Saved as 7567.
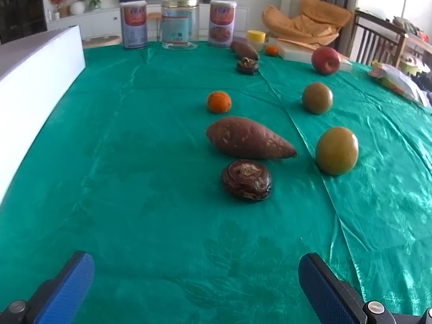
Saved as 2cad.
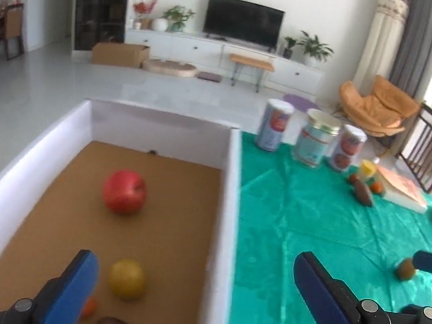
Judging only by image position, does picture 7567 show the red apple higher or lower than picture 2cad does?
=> higher
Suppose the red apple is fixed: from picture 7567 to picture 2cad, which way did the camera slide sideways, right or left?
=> right
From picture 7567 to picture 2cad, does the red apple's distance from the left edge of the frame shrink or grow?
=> shrink
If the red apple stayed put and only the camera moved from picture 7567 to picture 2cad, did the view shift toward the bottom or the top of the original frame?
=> the top
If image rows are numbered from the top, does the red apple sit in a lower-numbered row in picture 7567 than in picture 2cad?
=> yes
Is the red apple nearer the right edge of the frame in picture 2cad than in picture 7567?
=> no
